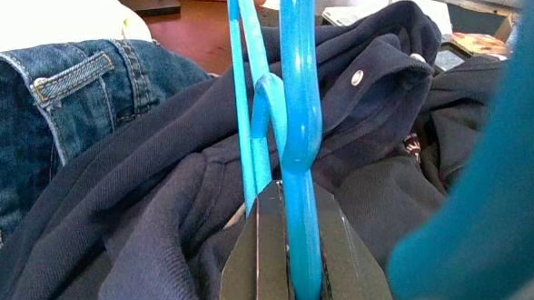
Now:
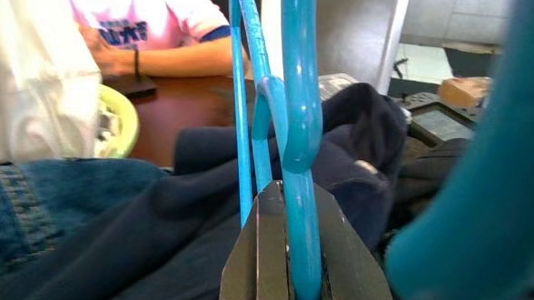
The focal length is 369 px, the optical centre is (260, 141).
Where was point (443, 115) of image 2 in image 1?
[453, 54]
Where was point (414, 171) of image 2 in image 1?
[440, 81]
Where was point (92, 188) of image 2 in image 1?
[171, 72]
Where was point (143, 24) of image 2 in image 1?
out of view
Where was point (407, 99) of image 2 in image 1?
hidden
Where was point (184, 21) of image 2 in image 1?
out of view
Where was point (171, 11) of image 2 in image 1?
out of view
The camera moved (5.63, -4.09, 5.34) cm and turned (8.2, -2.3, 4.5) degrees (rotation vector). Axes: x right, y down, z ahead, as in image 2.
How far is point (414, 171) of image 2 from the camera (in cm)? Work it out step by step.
Match in image 1: (440, 81)
Lens distortion: small
Corrected for the turn = (440, 81) rotated by (-8.2, 2.3, -4.5) degrees = (452, 119)
Disparity in y = 119 - 171 = -52 px
Pixels from centre = 119 - 141 = -22 px
Depth = (focal length × move down - pixels from centre × move ahead) / disparity = (369 × (-4.09) - (-22) × 5.34) / (-52) = (-1509.21 - (-117.48)) / (-52) = -1391.73 / (-52) = 26.8 cm
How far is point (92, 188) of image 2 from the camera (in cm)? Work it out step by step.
Match in image 1: (171, 72)
Lens distortion: small
Corrected for the turn = (171, 72) rotated by (-8.2, 2.3, -4.5) degrees = (185, 132)
Disparity in x = 185 - 92 = 93 px
Pixels from centre = 185 - 260 = -75 px
Depth = (focal length × move right - pixels from centre × move ahead) / disparity = (369 × 5.63 - (-75) × 5.34) / 93 = (2077.47 - (-400.5)) / 93 = 2477.97 / 93 = 26.6 cm
